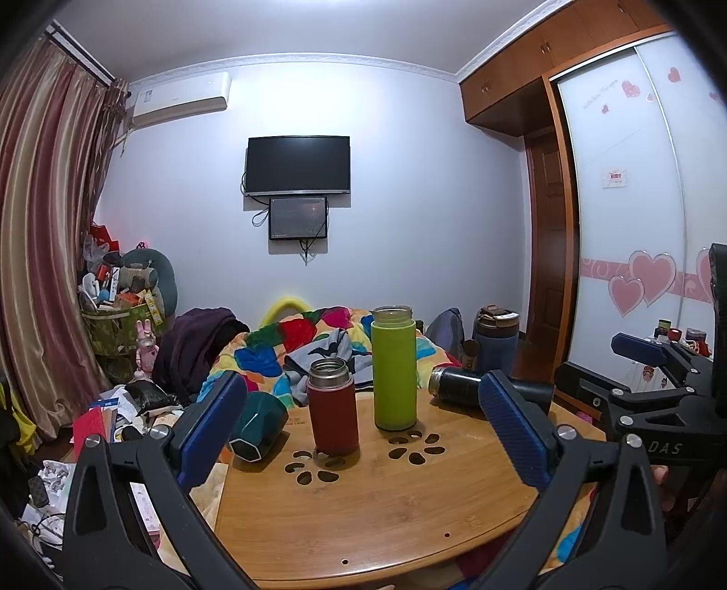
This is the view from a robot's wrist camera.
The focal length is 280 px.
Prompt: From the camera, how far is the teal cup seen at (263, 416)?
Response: about 12.9 in

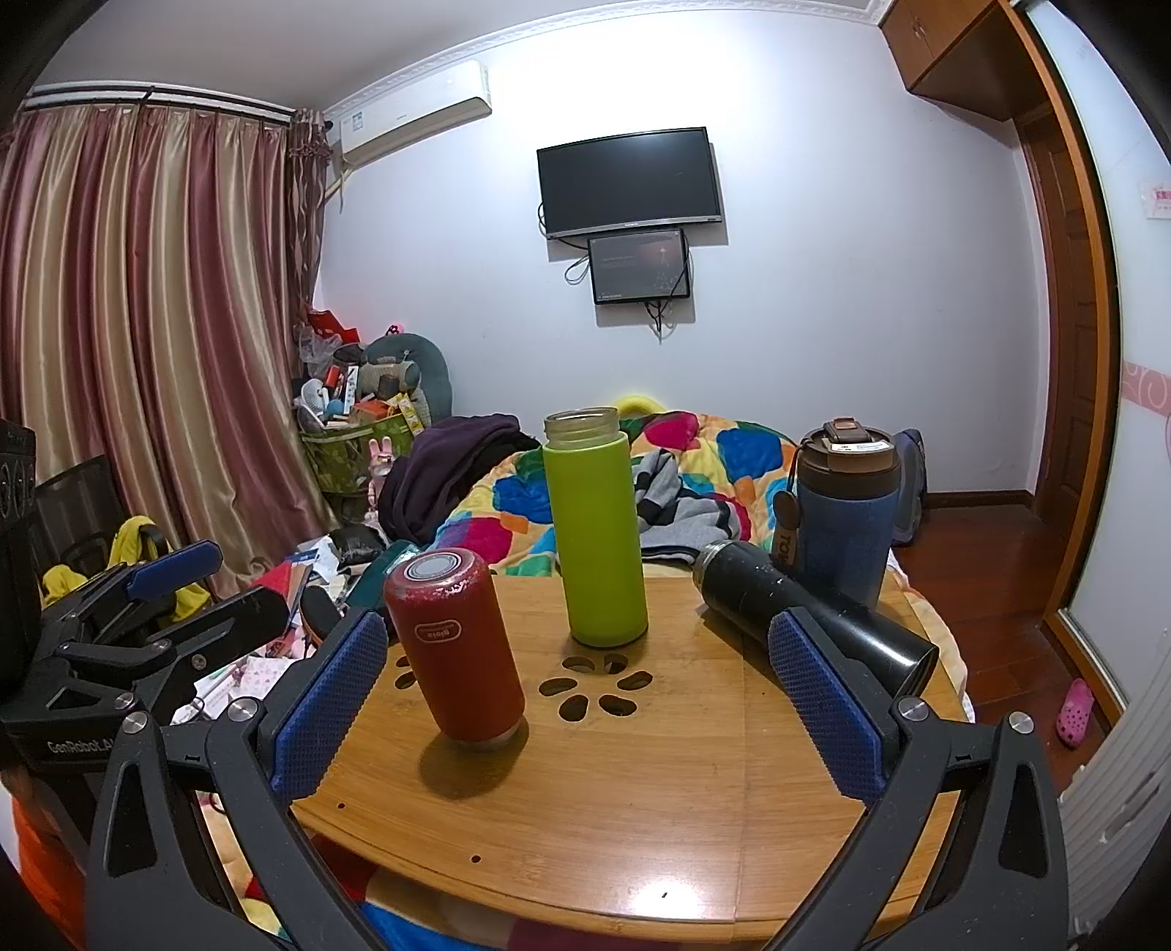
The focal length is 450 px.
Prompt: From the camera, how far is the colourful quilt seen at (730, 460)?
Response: about 38.9 in

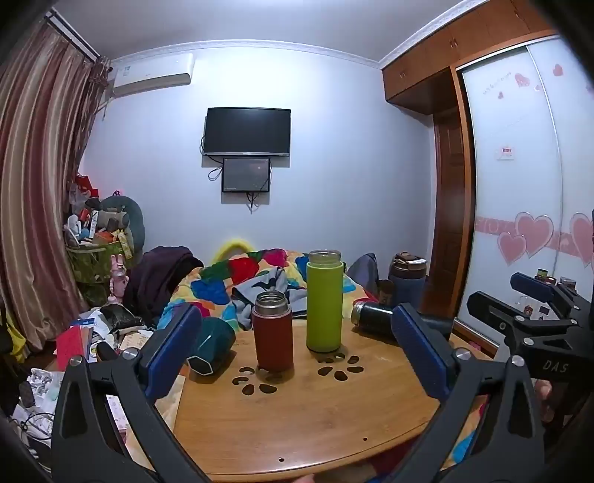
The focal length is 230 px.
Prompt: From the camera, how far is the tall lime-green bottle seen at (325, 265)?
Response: about 14.1 in

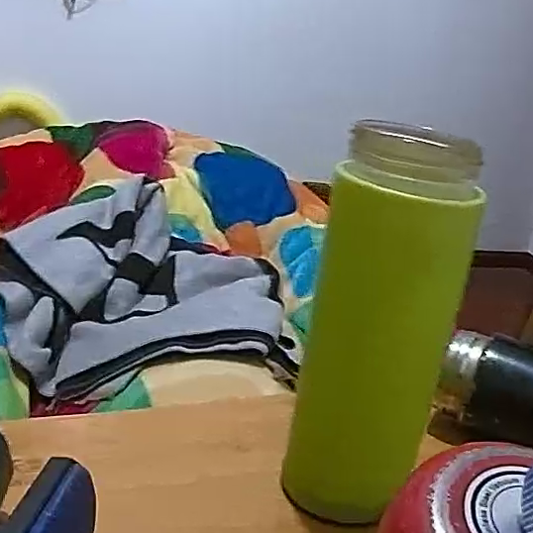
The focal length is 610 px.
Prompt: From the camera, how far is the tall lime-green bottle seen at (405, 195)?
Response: about 8.6 in

